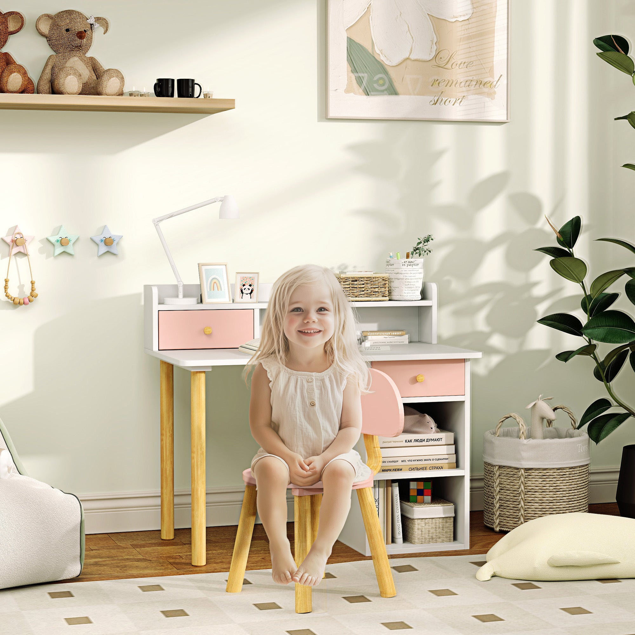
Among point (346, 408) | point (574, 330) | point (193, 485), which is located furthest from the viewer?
point (574, 330)

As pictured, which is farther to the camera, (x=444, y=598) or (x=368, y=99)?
(x=368, y=99)

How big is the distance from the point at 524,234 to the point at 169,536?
1845 millimetres

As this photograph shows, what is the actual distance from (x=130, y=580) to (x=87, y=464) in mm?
705

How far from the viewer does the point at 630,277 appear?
12.4 feet

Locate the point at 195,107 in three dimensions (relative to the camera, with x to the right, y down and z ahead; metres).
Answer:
(-0.43, -0.74, 3.16)

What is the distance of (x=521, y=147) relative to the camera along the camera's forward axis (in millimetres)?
3664

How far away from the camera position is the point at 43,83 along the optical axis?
122 inches

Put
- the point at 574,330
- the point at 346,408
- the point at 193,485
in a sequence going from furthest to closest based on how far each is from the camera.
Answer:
the point at 574,330 > the point at 193,485 > the point at 346,408

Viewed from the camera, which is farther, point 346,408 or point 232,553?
point 232,553

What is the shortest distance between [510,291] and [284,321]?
67.2 inches

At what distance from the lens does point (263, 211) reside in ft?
11.2

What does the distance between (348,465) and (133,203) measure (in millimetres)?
1566

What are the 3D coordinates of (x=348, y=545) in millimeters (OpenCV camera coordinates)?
(108, 792, 3105)

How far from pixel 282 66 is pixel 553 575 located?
206cm

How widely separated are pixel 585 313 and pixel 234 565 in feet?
6.49

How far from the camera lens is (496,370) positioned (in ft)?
12.1

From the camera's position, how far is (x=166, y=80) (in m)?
3.14

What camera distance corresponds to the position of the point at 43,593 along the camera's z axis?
2.58 meters

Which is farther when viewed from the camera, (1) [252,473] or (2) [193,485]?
(2) [193,485]

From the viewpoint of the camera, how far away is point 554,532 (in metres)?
2.75

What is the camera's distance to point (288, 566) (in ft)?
6.74

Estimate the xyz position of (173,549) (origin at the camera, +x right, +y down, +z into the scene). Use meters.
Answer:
(-0.49, 0.79, 3.06)
